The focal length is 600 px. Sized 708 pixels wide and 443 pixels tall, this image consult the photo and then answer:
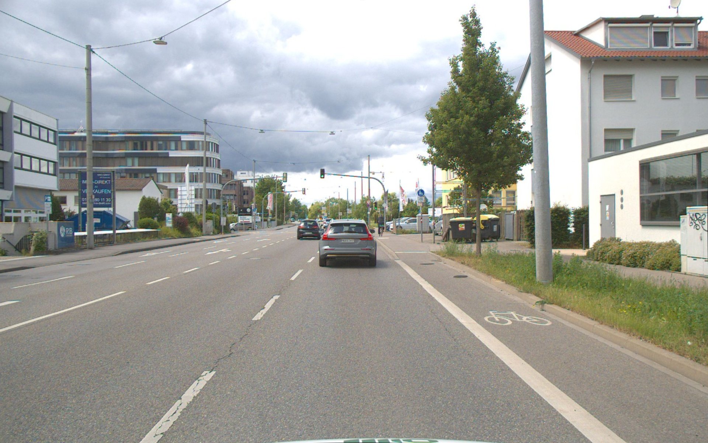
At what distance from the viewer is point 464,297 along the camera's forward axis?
11499 mm

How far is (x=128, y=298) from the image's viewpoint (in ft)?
36.1

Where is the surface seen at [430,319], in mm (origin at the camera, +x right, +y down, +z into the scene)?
(1049, 1448, 8869)

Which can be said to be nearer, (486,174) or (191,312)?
(191,312)

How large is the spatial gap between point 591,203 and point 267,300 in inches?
719

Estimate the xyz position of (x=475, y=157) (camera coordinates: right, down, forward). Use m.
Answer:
(4.11, -2.04, 21.14)

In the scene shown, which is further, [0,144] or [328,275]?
[0,144]

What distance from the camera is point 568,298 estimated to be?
32.6 feet

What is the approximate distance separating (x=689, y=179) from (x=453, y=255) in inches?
338

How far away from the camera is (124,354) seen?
643cm

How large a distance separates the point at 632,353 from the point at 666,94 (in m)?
29.1

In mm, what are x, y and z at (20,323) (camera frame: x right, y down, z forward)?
(-4655, 1386, 8168)

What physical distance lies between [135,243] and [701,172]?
3134 centimetres

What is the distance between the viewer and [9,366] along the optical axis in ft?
19.4

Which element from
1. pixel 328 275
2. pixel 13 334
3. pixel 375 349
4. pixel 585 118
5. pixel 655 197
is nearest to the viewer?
pixel 375 349

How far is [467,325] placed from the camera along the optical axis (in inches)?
334

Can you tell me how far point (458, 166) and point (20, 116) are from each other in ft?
183

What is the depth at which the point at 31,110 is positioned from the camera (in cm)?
6420

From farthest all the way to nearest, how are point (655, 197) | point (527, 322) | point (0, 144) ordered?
point (0, 144), point (655, 197), point (527, 322)

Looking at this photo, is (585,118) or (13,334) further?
(585,118)

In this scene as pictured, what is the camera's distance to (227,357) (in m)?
6.33

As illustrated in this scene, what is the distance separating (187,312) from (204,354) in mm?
3168

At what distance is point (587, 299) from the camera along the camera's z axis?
927 cm
